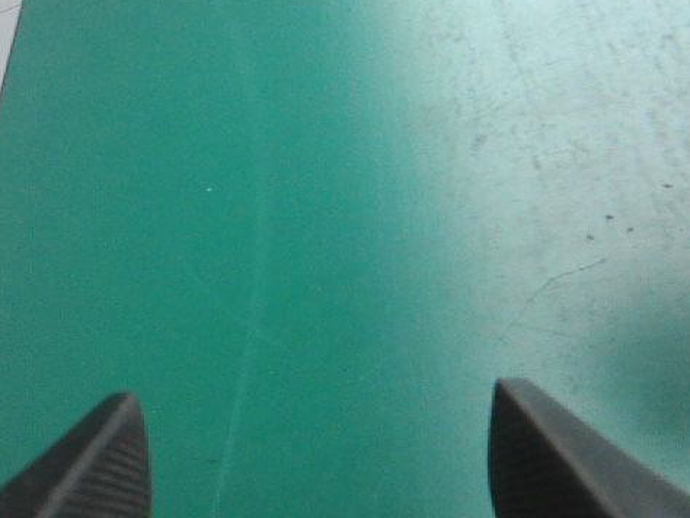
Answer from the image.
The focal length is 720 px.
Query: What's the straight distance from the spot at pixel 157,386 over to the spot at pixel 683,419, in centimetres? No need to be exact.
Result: Close to 23 centimetres.
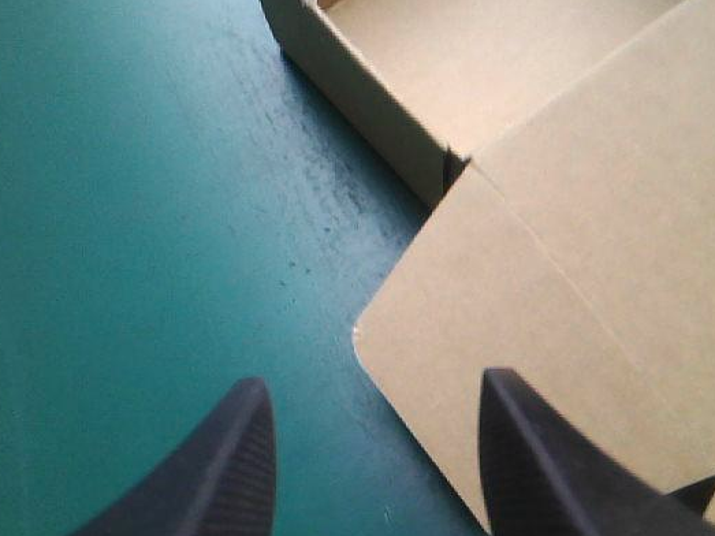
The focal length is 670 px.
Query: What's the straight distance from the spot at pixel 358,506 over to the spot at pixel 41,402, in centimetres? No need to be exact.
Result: Close to 19 centimetres.
